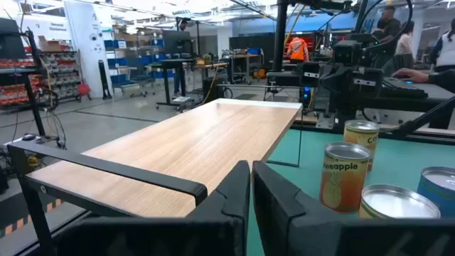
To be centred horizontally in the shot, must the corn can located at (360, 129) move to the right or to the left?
left

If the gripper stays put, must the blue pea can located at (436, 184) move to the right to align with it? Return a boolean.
false

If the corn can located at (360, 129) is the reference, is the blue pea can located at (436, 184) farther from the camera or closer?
closer

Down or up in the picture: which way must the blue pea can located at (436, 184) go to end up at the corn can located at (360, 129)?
up

